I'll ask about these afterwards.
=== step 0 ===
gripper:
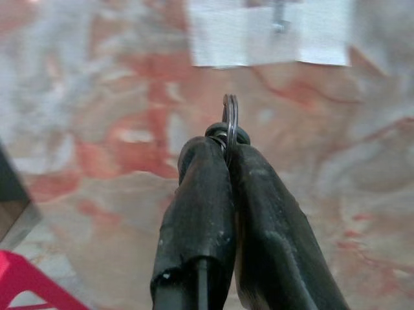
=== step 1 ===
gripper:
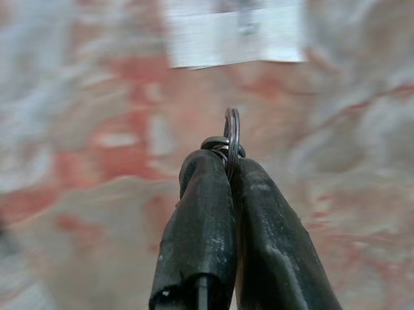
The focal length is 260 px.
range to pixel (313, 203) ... 11.6 inches.
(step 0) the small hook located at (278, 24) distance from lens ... 6.4 inches.
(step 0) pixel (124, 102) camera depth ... 7.2 inches.
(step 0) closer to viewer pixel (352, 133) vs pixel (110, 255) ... Pixel (352, 133).
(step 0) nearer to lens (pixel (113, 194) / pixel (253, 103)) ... Pixel (253, 103).
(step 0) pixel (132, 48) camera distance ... 6.5 inches.
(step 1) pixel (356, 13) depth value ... 7.8 inches.
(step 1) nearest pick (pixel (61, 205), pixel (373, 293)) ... Pixel (61, 205).
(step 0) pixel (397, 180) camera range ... 9.1 inches.
